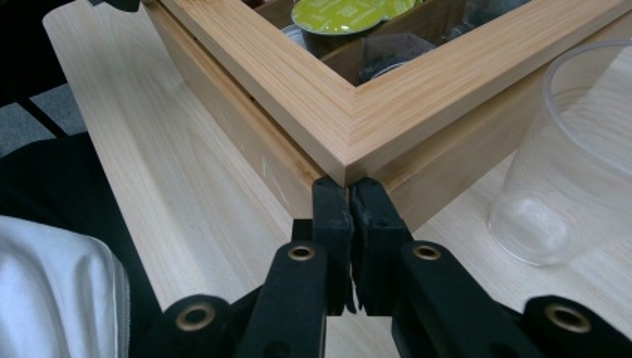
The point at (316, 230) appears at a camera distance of 0.077 meters.
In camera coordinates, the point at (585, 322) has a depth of 0.054 meters.
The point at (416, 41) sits 0.174 meters from the camera.
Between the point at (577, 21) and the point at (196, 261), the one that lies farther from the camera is the point at (196, 261).
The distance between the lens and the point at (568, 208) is 0.124 meters.
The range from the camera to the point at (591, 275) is 0.167 meters.
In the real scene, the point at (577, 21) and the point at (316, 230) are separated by 0.135 meters, point to point.
